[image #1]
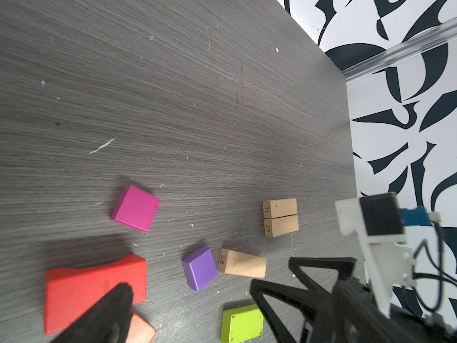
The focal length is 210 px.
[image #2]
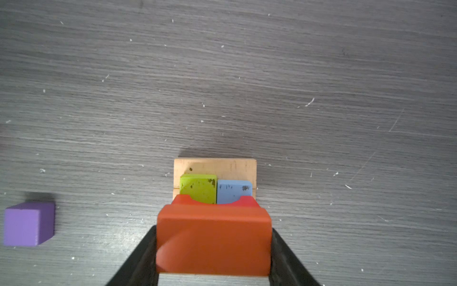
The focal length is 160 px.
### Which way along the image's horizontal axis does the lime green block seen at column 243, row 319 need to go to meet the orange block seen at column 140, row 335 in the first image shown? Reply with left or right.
left

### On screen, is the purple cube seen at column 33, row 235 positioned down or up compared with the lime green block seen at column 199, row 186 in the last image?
down

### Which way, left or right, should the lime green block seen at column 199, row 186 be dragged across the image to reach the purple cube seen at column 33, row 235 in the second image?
left

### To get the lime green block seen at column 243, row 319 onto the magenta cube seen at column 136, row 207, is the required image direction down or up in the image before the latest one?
up

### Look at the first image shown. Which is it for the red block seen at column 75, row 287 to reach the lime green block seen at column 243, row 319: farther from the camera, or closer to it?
farther

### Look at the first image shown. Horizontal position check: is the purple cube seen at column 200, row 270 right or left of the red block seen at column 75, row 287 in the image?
right

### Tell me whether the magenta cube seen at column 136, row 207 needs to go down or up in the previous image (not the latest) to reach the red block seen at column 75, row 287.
down

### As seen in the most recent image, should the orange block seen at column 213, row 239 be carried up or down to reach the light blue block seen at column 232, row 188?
up

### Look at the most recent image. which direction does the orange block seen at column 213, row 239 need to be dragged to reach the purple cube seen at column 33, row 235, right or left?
left

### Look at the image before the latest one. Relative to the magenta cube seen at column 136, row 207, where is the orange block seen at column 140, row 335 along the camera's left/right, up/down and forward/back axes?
7 millimeters to the right, 97 millimeters down and 9 millimeters back

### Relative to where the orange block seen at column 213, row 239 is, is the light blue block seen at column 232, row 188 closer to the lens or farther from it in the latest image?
farther

